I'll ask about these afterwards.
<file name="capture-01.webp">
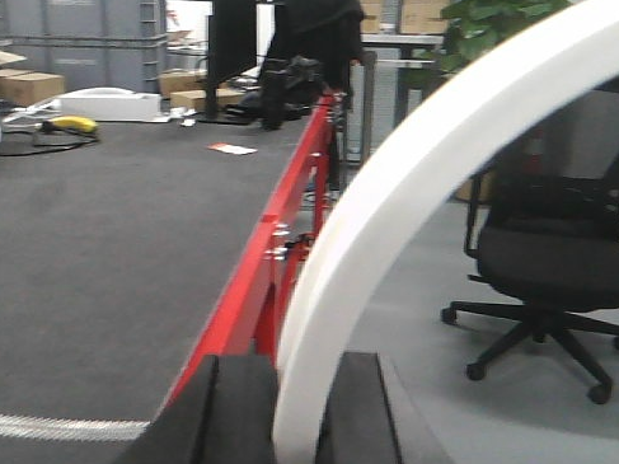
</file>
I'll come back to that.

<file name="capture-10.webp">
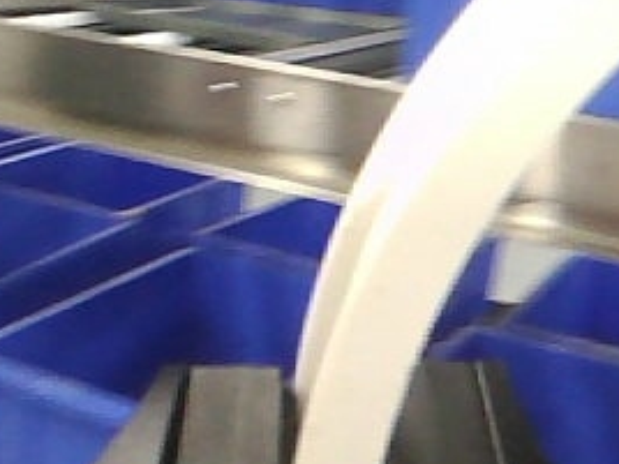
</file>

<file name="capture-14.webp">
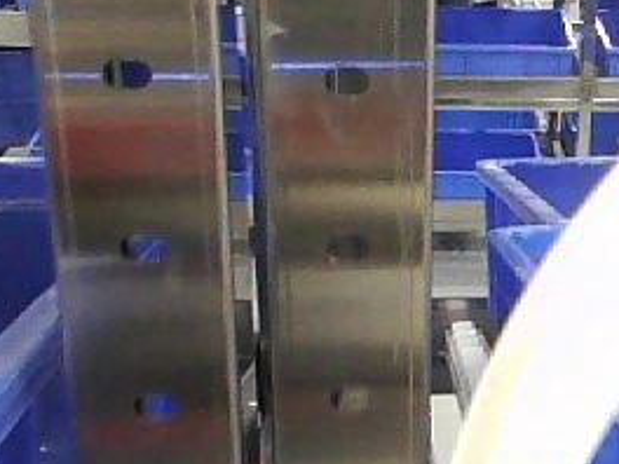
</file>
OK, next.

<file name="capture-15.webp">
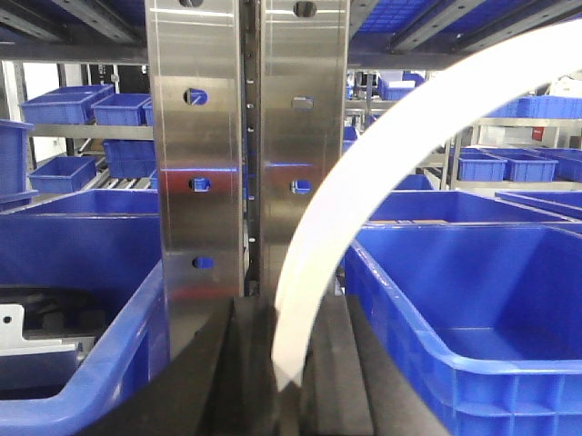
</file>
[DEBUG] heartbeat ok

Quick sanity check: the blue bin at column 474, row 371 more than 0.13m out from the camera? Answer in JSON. {"estimate": true}
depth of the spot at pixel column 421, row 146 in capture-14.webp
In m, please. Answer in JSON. {"estimate_m": 0.31}
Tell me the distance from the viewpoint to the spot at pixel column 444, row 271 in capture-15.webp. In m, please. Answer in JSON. {"estimate_m": 0.68}
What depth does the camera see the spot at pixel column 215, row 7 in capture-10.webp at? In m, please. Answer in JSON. {"estimate_m": 1.45}
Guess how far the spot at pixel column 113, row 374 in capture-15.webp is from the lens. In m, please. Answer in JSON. {"estimate_m": 0.24}
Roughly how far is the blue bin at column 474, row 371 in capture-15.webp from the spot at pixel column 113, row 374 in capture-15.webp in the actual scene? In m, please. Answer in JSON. {"estimate_m": 0.20}
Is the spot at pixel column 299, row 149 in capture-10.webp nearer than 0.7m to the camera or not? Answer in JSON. {"estimate": false}
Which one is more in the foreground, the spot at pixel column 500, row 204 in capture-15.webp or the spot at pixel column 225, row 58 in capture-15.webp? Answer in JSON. {"estimate": "spot at pixel column 225, row 58 in capture-15.webp"}
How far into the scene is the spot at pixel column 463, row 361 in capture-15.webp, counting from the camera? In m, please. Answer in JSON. {"estimate_m": 0.27}
